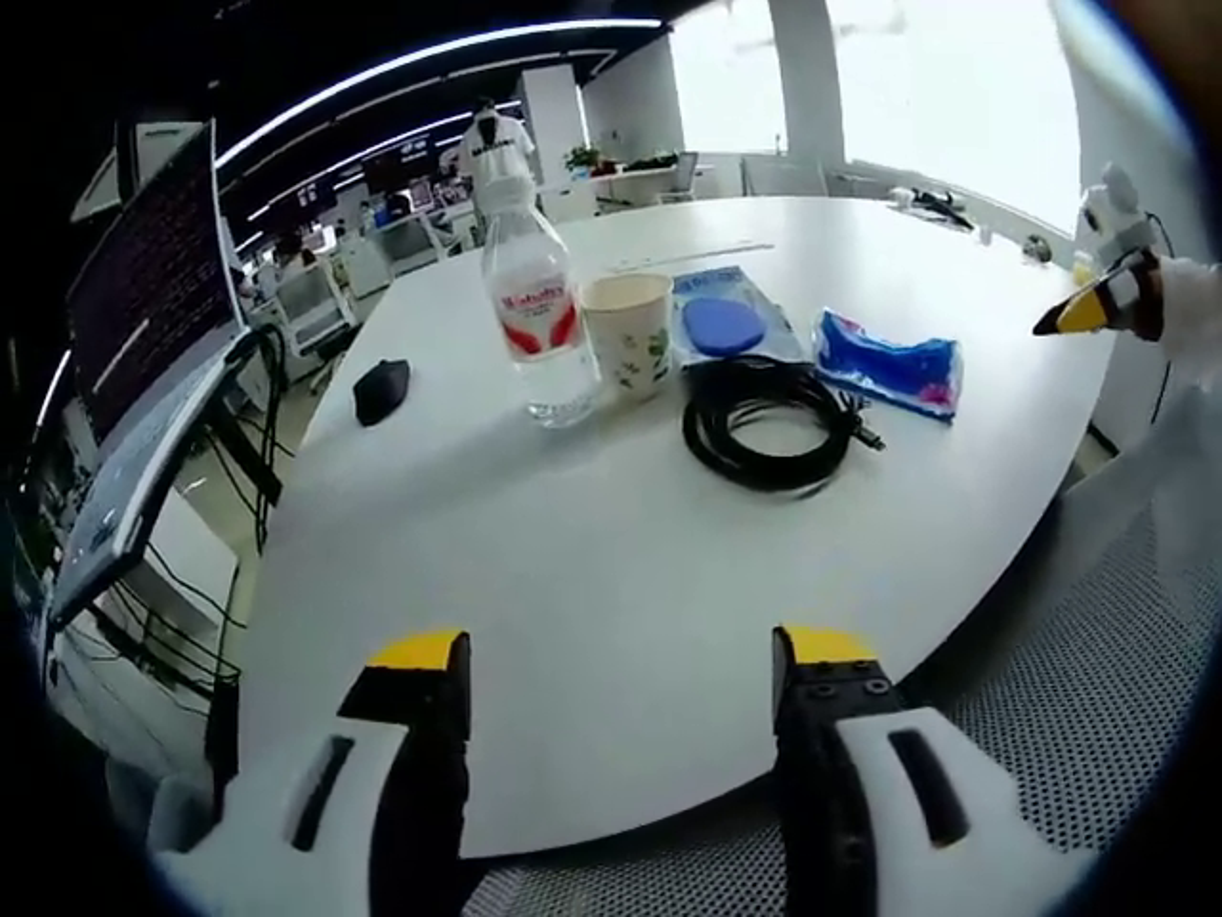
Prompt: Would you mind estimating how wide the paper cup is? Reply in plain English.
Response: I'd estimate 5.4 cm.

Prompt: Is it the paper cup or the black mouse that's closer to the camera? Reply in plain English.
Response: Pretty sure it's the paper cup.

